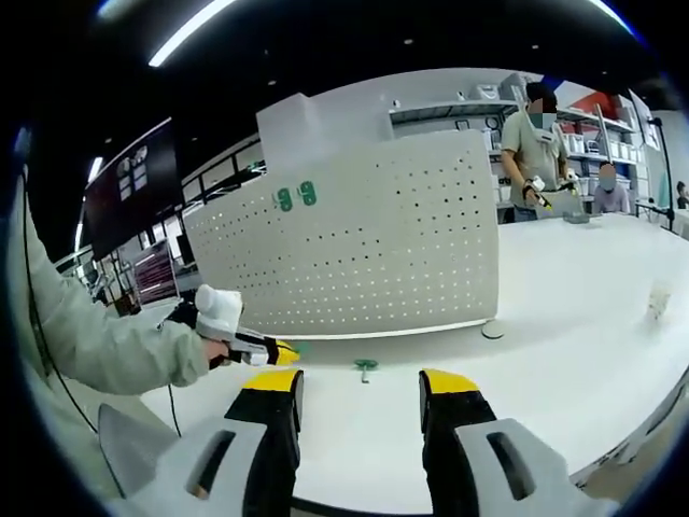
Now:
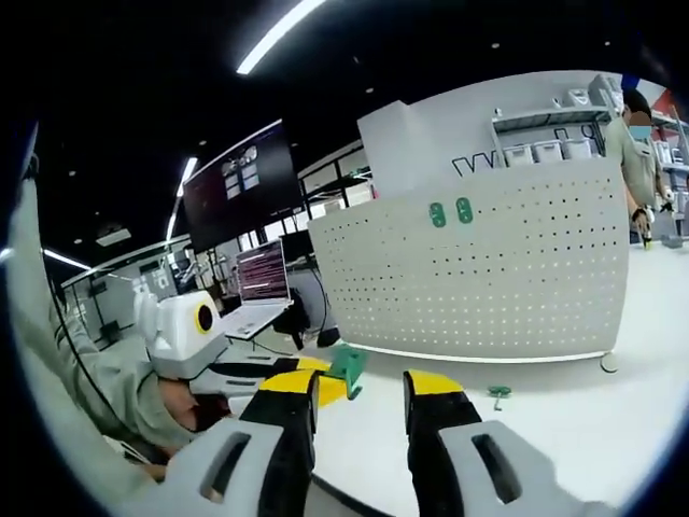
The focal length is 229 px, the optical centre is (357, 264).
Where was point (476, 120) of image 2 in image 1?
[374, 112]
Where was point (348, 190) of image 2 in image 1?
[243, 184]
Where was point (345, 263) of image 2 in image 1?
[214, 254]
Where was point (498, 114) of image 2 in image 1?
[397, 106]
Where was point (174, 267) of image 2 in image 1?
[85, 281]
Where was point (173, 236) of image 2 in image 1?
[81, 246]
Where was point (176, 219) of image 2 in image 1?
[82, 227]
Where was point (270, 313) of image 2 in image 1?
[163, 314]
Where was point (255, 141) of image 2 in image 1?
[146, 140]
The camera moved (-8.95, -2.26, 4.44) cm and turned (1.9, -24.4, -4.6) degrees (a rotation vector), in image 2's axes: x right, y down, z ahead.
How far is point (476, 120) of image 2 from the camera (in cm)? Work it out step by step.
Match in image 1: (374, 112)
Lens distortion: too large to triangulate
Estimated depth ≈ 208.5 cm
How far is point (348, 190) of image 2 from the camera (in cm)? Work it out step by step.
Match in image 1: (243, 184)
Lens distortion: too large to triangulate
Estimated depth ≈ 416.3 cm
